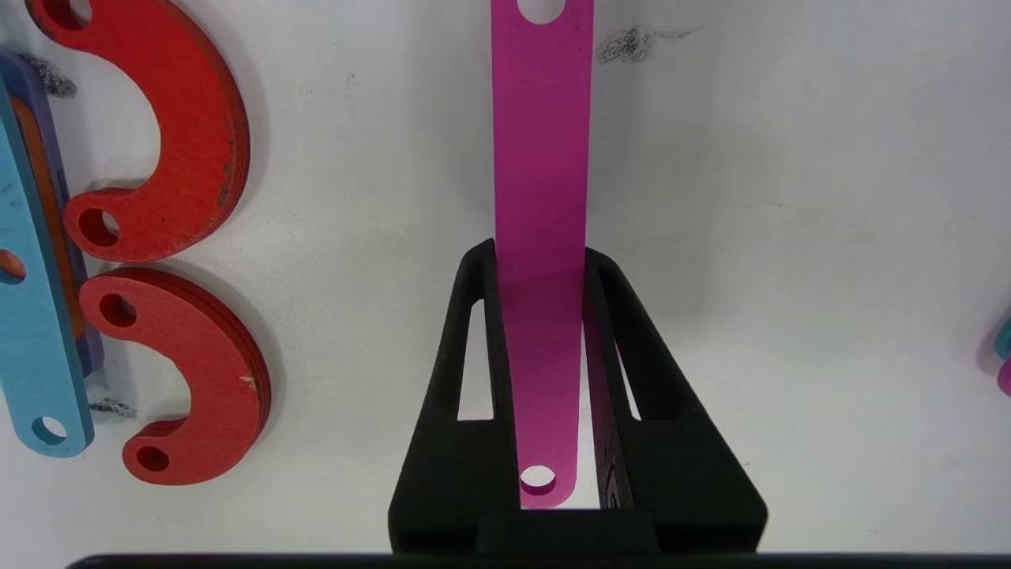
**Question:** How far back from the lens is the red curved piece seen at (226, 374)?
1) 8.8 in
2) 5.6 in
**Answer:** 2

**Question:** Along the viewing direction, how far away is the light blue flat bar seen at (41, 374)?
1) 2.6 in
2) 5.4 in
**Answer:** 2

